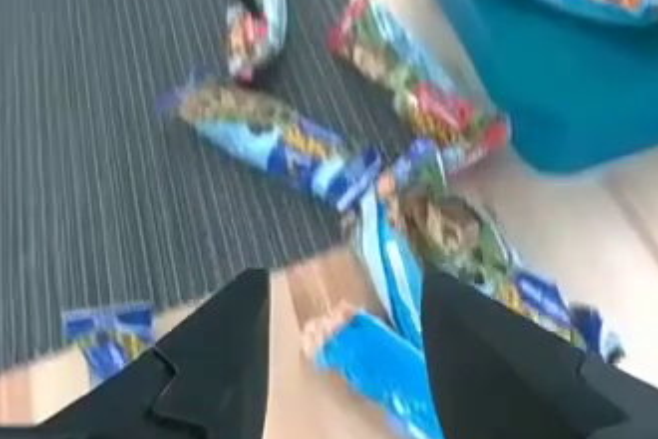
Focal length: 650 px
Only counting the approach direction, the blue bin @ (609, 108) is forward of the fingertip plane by 0.154 meters.
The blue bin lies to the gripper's right.
